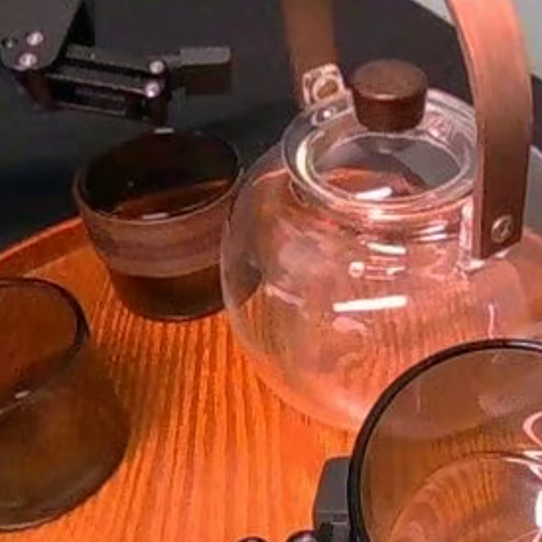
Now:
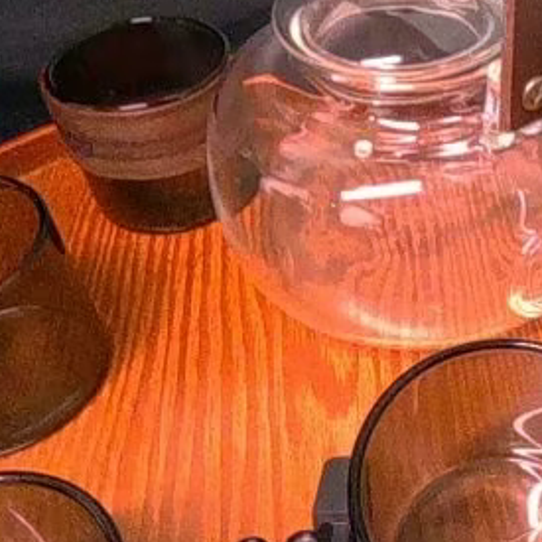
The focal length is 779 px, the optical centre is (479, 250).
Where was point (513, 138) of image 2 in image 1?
[483, 263]
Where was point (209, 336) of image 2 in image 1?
[215, 418]
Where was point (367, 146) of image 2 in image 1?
[360, 266]
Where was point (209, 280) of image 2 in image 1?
[216, 367]
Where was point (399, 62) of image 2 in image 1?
[388, 194]
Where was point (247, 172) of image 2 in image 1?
[252, 274]
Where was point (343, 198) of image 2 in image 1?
[337, 309]
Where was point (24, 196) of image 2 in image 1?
[63, 300]
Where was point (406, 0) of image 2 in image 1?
[397, 138]
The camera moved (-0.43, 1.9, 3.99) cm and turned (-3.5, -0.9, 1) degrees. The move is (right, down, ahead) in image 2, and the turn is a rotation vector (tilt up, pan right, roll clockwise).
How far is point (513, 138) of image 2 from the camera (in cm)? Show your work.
Match in image 1: (483, 263)
Lens distortion: small
Corrected for the turn = (483, 263) rotated by (3.5, 0.9, -1) degrees = (495, 215)
Disparity in y = 215 - 138 = 77 px
Pixels from centre = 215 - 250 = -35 px
Depth = (focal length * move down - pixels from centre * move ahead) / disparity = (779 * 1.9 - (-35) * 3.99) / 77 = (1480.1 - (-139.65)) / 77 = 1619.75 / 77 = 21.0 cm
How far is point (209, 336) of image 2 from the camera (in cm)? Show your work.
Match in image 1: (215, 418)
Lens distortion: small
Corrected for the turn = (215, 418) rotated by (3.5, 0.9, -1) degrees = (234, 372)
Disparity in y = 372 - 336 = 36 px
Pixels from centre = 372 - 250 = 122 px
Depth = (focal length * move down - pixels from centre * move ahead) / disparity = (779 * 1.9 - 122 * 3.99) / 36 = (1480.1 - 486.78) / 36 = 993.32 / 36 = 27.6 cm
